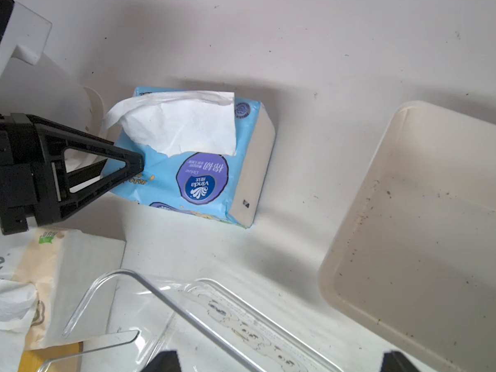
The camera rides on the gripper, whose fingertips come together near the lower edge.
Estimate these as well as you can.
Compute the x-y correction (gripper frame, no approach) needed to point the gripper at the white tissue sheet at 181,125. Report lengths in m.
Move 0.082 m to the left and 0.041 m up.
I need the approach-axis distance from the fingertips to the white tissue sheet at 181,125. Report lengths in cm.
Around 17.1 cm to go.
